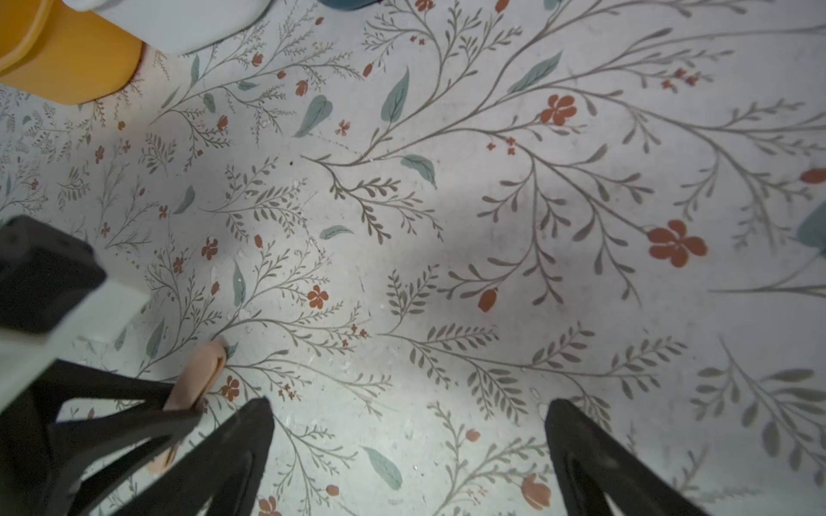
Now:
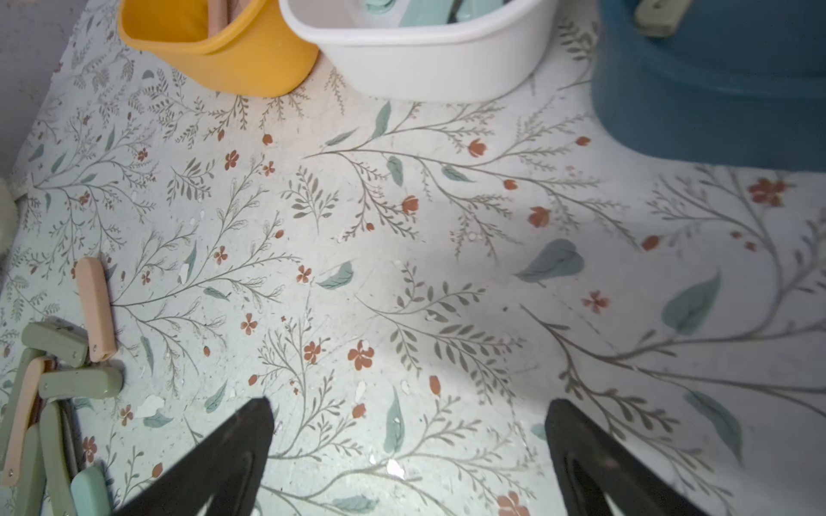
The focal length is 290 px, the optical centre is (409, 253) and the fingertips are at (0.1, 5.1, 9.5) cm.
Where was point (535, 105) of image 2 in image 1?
[288, 10]
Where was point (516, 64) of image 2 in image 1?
out of view
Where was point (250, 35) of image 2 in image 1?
[55, 35]
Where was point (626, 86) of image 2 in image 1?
out of view
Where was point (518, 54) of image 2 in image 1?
out of view
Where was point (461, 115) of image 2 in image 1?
[244, 41]
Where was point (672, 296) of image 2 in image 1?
[384, 99]
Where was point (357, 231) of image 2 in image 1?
[192, 161]
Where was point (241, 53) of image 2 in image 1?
[60, 52]
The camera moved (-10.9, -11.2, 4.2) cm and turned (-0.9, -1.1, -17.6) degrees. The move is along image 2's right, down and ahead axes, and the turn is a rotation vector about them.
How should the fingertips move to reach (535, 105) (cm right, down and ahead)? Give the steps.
Match in image 1: (288, 10)
Lens distortion: small
Corrected for the turn = (288, 10) rotated by (0.9, 1.1, 17.6) degrees = (373, -21)
Disparity in x = 373 − 535 = -162 px
Pixels from centre = 373 − 409 = -36 px
Depth = (focal length × move right − pixels from centre × move ahead) ÷ disparity = (290 × (-10.9) − (-36) × 4.2) ÷ (-162) = (-3161 − (-151.2)) ÷ (-162) = -3009.8 ÷ (-162) = 18.6 cm
Right of the camera ≈ 8.1 cm
Down from the camera ≈ -8.8 cm
Offset = (right, down, depth) − fingertips = (8.1, -8.8, 18.6) − (0.1, 5.1, 9.5) = (8.0, -13.9, 9.1) cm
Between the fingers? no
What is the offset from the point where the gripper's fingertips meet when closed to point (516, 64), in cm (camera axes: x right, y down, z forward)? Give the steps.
Match in image 1: out of view, so can't triangulate
Depth ≈ 15.7 cm
Right of the camera ≈ 5.8 cm
Down from the camera ≈ -9.6 cm
Offset = (right, down, depth) − fingertips = (5.8, -9.6, 15.7) − (0.1, 5.1, 9.5) = (5.7, -14.7, 6.2) cm
Between the fingers? no
